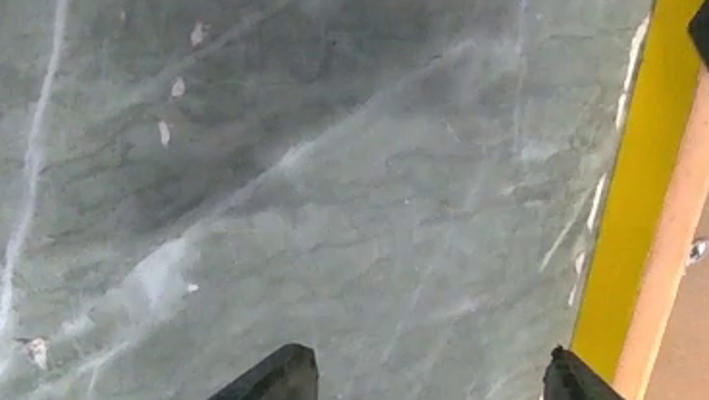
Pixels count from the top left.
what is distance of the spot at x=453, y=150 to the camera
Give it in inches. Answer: About 7.5 inches
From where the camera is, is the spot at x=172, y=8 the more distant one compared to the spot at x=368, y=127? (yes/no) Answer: No
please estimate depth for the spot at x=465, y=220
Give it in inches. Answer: About 7.9 inches
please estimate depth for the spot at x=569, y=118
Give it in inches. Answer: About 7.9 inches
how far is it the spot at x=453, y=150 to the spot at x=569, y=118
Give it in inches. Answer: About 1.3 inches
